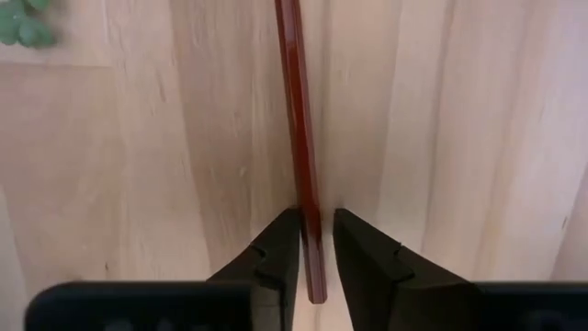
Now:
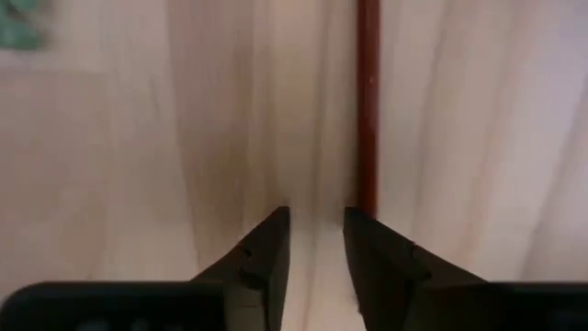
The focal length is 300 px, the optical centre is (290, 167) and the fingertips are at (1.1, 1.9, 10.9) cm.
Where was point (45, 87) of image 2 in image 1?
[61, 88]
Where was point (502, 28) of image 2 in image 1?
out of view
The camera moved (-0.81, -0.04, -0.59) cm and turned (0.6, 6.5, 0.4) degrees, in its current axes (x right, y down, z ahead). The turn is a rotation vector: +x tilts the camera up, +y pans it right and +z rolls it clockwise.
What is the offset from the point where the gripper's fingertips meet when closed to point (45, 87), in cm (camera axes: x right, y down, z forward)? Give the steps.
Same point in image 1: (61, 88)
Lens distortion: small
Corrected for the turn = (61, 88) rotated by (-0.6, -6.5, -0.4) degrees = (2, 85)
Parallax in x = 2 - 45 = -43 px
Pixels from centre = 2 - 290 = -288 px
Depth = (focal length · move right - pixels from centre · move ahead) / parallax = (300 · (-0.81) - (-288) · (-0.59)) / (-43) = (-243 - 169.92) / (-43) = -412.92 / (-43) = 9.6 cm
Right of the camera ≈ -8.0 cm
Down from the camera ≈ -2.6 cm
From the fingertips = (right, down, depth) - fingertips = (-8.0, -2.6, 9.6) - (1.1, 1.9, 10.9) = (-9.1, -4.5, -1.3) cm
Between the fingers? no
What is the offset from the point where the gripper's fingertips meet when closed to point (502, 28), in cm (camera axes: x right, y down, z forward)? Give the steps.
Same point in image 1: out of view, so can't triangulate
Depth ≈ 9.9 cm
Right of the camera = (x - centre x) · depth / focal length = (502 - 290) · 9.9 / 300 = 7.0 cm
Down from the camera = (y - centre y) · depth / focal length = (28 - 167) · 9.9 / 300 = -4.6 cm
From the fingertips = (right, down, depth) - fingertips = (7.0, -4.6, 9.9) - (1.1, 1.9, 10.9) = (5.9, -6.5, -1.0) cm
Between the fingers? no
